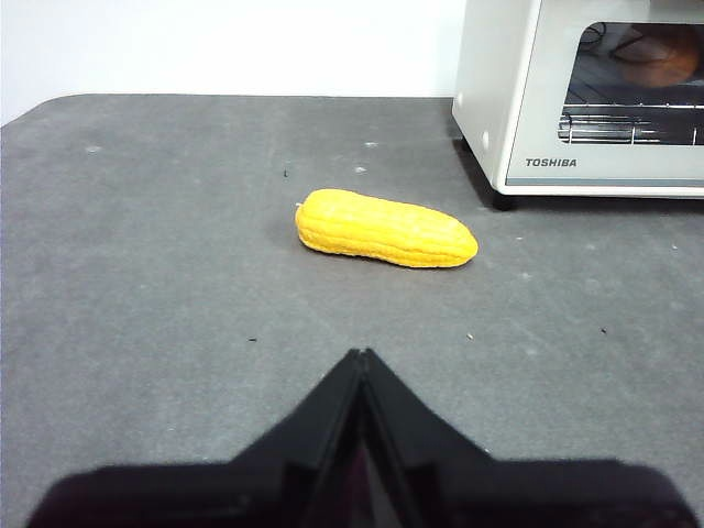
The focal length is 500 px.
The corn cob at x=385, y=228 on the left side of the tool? no
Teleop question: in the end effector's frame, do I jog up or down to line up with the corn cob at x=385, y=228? down
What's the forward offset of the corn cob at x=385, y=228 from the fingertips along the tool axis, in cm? 23
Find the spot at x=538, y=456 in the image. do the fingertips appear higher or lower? higher
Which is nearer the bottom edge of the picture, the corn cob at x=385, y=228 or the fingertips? the fingertips
